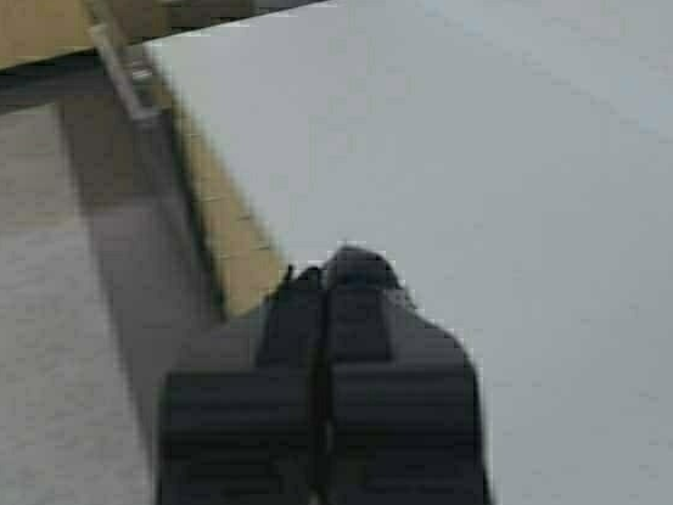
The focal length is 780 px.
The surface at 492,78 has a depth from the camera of 127 cm.
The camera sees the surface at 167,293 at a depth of 216 cm.
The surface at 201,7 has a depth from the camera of 194 cm.
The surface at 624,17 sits 97 cm from the camera.
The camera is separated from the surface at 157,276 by 224 cm.
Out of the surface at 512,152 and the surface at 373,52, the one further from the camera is the surface at 373,52.
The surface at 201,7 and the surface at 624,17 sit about 123 cm from each other.
